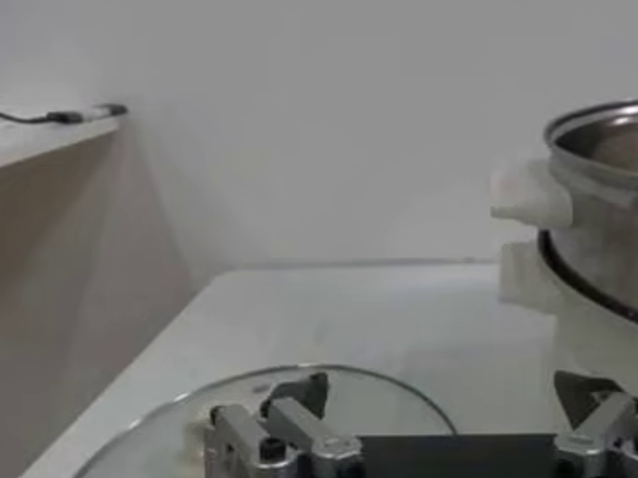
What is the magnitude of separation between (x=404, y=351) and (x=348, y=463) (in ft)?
1.271

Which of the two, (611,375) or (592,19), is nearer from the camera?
(611,375)

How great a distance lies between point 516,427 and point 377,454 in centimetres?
28.7

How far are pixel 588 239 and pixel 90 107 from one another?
645mm

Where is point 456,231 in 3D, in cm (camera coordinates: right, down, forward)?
(17.2, -1.0, 68.9)

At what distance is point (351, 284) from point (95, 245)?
0.371 m

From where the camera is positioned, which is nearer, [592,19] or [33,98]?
[592,19]

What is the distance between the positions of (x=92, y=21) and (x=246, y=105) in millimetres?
203

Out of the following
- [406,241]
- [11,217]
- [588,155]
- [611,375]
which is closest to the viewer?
[611,375]

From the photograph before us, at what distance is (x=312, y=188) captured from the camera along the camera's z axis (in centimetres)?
71.9

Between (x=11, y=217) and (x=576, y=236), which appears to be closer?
(x=576, y=236)

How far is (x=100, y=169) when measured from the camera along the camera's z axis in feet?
2.572

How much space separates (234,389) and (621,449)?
1.317 feet

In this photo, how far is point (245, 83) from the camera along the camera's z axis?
0.693 metres

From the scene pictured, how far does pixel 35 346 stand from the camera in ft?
3.013

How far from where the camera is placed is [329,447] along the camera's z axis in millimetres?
160

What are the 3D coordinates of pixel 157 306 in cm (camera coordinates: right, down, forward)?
(-22.2, 9.6, 84.0)

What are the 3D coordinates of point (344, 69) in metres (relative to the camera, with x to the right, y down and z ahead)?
(0.032, -0.194, 0.655)

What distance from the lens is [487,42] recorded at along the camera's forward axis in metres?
0.600

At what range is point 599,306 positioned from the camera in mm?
272

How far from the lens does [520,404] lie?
433 millimetres

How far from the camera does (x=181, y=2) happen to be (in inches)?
26.74

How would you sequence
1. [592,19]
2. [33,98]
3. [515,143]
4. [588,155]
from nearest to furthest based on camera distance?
[588,155], [592,19], [515,143], [33,98]
